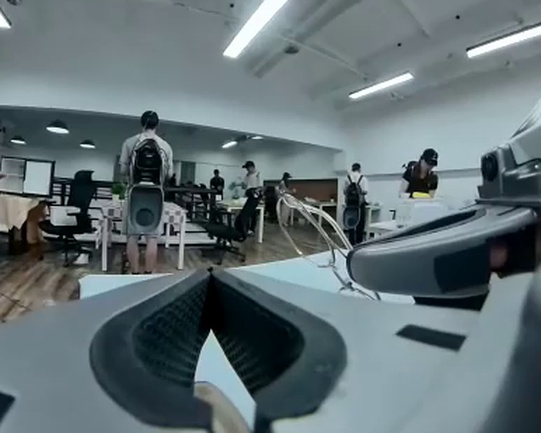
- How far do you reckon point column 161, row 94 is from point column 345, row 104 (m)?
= 4.28
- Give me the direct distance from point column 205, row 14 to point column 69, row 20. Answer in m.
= 2.20
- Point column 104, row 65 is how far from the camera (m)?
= 1.99
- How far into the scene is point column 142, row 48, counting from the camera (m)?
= 2.25
